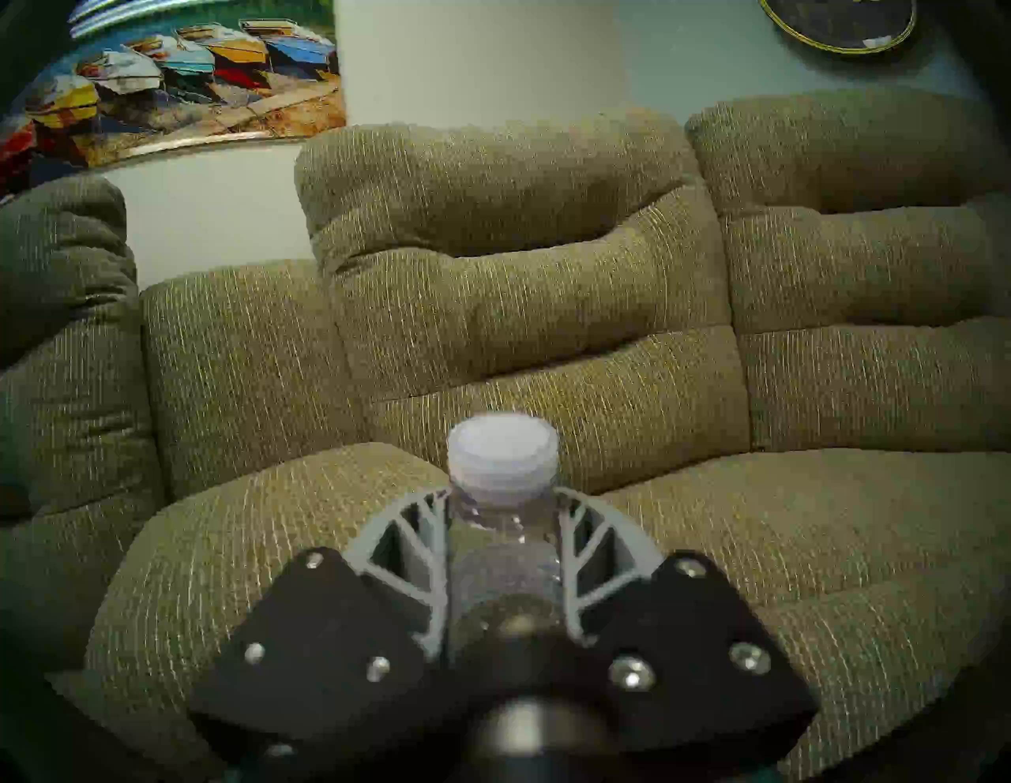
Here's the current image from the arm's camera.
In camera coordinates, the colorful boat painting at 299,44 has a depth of 0.780m.
